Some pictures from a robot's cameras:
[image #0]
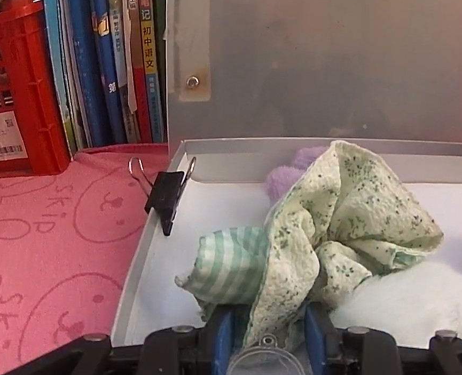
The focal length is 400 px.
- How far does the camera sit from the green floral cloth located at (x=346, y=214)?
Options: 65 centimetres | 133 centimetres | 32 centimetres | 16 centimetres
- 16 centimetres
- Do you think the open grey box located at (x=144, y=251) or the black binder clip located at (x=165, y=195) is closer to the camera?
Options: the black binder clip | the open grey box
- the open grey box
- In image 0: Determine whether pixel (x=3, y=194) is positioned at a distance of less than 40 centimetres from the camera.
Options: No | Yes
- Yes
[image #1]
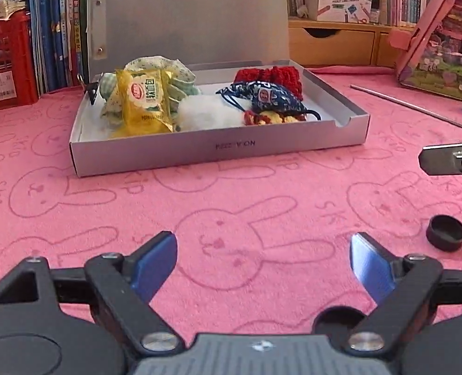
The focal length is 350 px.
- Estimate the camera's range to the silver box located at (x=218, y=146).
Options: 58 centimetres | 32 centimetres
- 32 centimetres
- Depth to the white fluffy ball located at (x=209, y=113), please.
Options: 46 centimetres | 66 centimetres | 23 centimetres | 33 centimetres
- 33 centimetres
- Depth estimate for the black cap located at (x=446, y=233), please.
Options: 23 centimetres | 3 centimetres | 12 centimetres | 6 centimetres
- 23 centimetres
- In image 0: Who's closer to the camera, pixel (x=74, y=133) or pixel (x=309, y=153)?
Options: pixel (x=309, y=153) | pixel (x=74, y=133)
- pixel (x=309, y=153)
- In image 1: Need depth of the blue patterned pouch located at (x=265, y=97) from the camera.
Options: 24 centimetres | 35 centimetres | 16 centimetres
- 35 centimetres
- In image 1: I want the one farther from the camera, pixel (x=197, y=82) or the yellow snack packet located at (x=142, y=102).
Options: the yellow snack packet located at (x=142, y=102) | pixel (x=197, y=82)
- pixel (x=197, y=82)
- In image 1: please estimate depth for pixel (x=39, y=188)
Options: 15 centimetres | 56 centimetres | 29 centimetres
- 29 centimetres
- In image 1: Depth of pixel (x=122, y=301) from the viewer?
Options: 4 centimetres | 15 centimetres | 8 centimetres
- 8 centimetres
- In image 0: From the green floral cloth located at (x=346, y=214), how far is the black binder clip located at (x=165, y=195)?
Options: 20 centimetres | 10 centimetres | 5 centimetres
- 10 centimetres
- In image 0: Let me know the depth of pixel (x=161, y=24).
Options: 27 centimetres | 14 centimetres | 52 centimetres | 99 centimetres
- 27 centimetres
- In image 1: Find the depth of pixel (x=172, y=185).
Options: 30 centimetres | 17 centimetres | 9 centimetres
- 30 centimetres
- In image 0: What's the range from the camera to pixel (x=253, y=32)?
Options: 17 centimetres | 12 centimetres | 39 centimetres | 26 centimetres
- 26 centimetres
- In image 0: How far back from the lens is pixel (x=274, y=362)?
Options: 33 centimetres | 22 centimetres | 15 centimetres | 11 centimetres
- 15 centimetres
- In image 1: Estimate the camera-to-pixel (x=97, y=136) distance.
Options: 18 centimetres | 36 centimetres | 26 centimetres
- 36 centimetres
